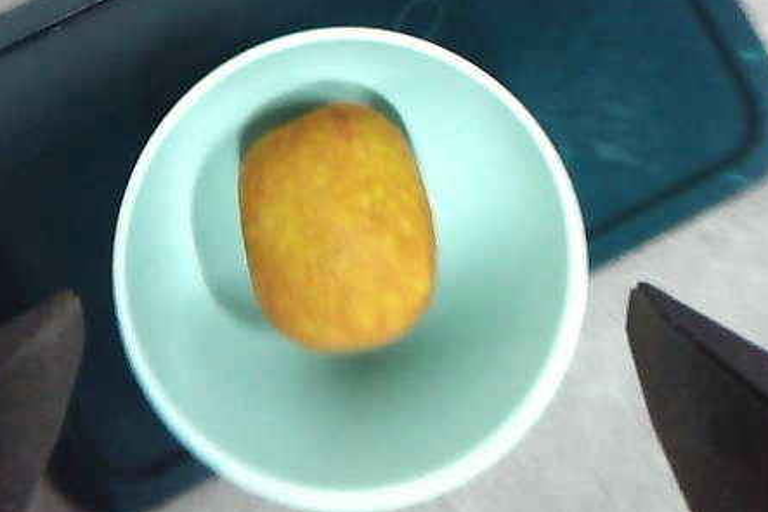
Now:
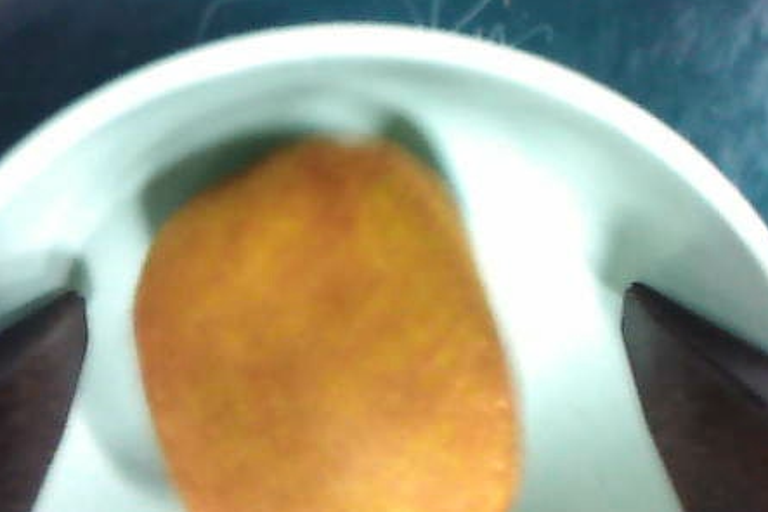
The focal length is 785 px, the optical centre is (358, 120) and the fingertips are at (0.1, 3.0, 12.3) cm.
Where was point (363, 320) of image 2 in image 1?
[354, 181]
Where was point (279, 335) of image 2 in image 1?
[313, 187]
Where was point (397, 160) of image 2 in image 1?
[376, 114]
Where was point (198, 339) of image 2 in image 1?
[273, 186]
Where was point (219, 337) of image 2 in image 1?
[283, 185]
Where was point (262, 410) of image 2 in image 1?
[301, 222]
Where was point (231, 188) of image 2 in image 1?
[285, 118]
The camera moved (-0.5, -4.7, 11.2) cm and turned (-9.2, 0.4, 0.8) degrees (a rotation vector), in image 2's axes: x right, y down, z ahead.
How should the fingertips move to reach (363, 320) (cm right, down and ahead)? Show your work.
Match in image 1: (354, 181)
Lens distortion: small
Without the rotation = (354, 181) rotated by (9.2, -0.4, -0.8) degrees = (348, 55)
Shift in y = 55 - 320 = -265 px
Pixels from centre = 55 - 120 = -65 px
Depth = (focal length * move down - pixels from centre * move ahead) / shift = (785 * (-4.7) - (-65) * 11.2) / (-265) = (-3689.5 - (-728)) / (-265) = -2961.5 / (-265) = 11.2 cm
Right of the camera = (x - centre x) * depth / focal length = (363 - 358) * 11.2 / 785 = 0.1 cm
Down from the camera = (y - centre y) * depth / focal length = (320 - 120) * 11.2 / 785 = 2.9 cm
From the fingertips = (right, down, depth) - fingertips = (0.1, 2.9, 11.2) - (0.1, 3.0, 12.3) = (0.0, -0.1, -1.1) cm
Would the fingertips close on that exact spot? yes
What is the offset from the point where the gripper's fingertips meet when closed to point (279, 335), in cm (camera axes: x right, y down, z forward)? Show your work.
Match in image 1: (313, 187)
Lens distortion: small
Without the rotation = (313, 187) rotated by (9.2, -0.4, -0.8) degrees = (308, 61)
Shift in y = 61 - 335 = -274 px
Pixels from centre = 61 - 120 = -59 px
Depth = (focal length * move down - pixels from centre * move ahead) / shift = (785 * (-4.7) - (-59) * 11.2) / (-274) = (-3689.5 - (-660.8)) / (-274) = -3028.7 / (-274) = 11.1 cm
Right of the camera = (x - centre x) * depth / focal length = (279 - 358) * 11.1 / 785 = -1.1 cm
Down from the camera = (y - centre y) * depth / focal length = (335 - 120) * 11.1 / 785 = 3.0 cm
From the fingertips = (right, down, depth) - fingertips = (-1.1, 3.0, 11.1) - (0.1, 3.0, 12.3) = (-1.2, 0.0, -1.2) cm
Would the fingertips close on that exact spot? yes
